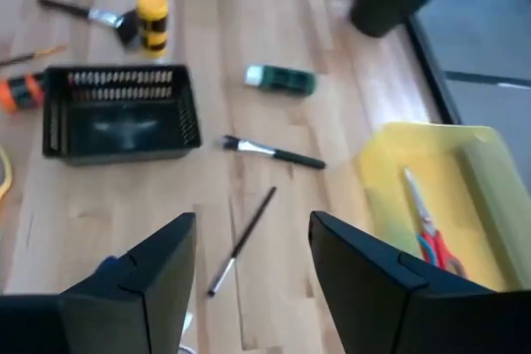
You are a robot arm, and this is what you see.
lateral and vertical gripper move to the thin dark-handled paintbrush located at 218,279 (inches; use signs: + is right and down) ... [-0.9, 6.5]
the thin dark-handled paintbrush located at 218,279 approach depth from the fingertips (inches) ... 7.2
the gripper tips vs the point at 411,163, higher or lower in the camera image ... lower
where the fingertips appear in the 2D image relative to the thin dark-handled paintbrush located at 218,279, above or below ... above
